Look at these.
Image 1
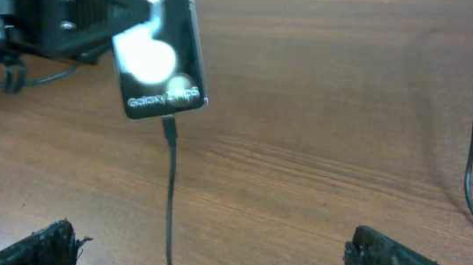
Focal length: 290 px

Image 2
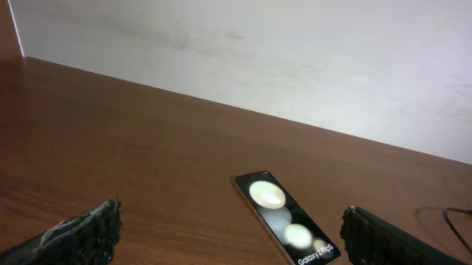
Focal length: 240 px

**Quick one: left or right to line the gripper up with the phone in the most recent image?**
Right.

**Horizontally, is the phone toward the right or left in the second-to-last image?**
Left.

